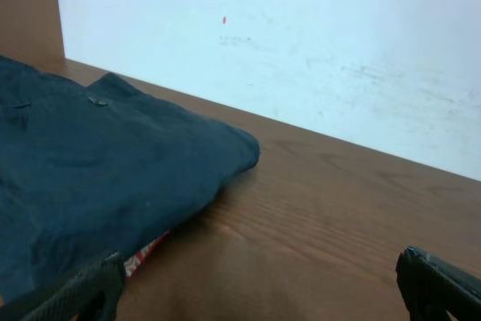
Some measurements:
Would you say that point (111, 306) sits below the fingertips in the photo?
yes

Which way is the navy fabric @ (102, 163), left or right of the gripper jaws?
left

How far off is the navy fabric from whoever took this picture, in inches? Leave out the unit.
8.5

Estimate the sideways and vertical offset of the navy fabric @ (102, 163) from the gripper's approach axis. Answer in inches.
4.7 to the left; 1.0 down

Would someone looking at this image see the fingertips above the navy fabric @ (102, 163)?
no

